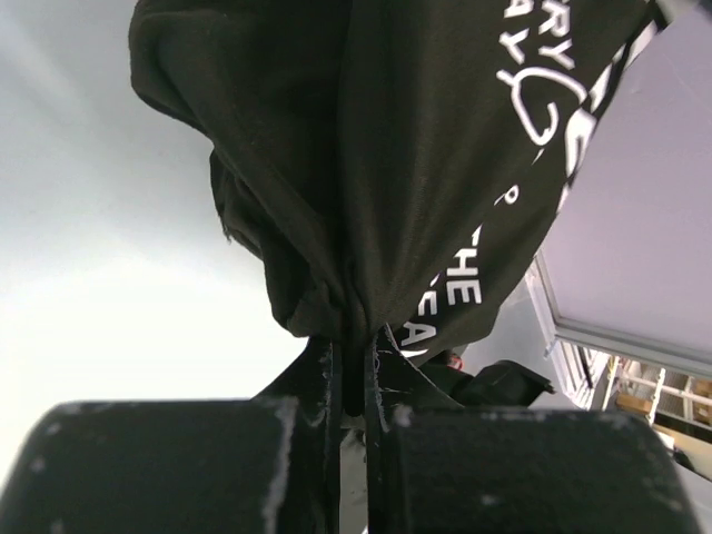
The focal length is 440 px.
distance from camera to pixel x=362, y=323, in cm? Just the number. 11.8
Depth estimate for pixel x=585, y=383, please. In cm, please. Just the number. 93.8
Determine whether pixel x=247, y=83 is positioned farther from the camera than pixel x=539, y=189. No.
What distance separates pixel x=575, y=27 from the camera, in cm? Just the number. 15.8
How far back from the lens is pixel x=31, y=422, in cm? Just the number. 27.2
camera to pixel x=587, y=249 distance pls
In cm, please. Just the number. 63.7
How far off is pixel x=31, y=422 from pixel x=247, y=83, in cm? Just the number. 27.2
